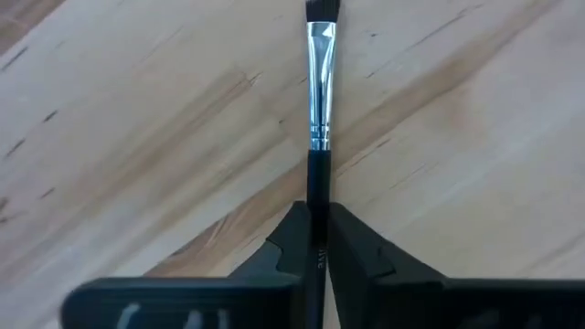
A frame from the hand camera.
**What's the camera depth reading for pixel x=460, y=87? Round it. Reply in plain English.**
Pixel x=460, y=87 sits about 9 centimetres away.

**What's the camera depth reading for pixel x=512, y=254? Round it. Reply in plain English.**
Pixel x=512, y=254 sits about 11 centimetres away.

**What's the camera depth reading for the thin makeup brush at x=319, y=100? Round it. Reply in plain English.**
The thin makeup brush at x=319, y=100 sits about 9 centimetres away.

**What's the camera depth reading for pixel x=219, y=97? Round it. Reply in plain English.**
Pixel x=219, y=97 sits about 9 centimetres away.

**What's the camera depth reading for pixel x=120, y=220? Round it. Reply in plain English.**
Pixel x=120, y=220 sits about 10 centimetres away.

**What's the camera depth reading for pixel x=432, y=227? Round it. Reply in plain English.**
Pixel x=432, y=227 sits about 10 centimetres away.

**What is the depth value of pixel x=102, y=272? Round it. Reply in plain English.**
I'd estimate 11 centimetres.

**How much distance separates the camera from pixel x=389, y=16? Round it. Reply in plain English.**
9 centimetres or so.

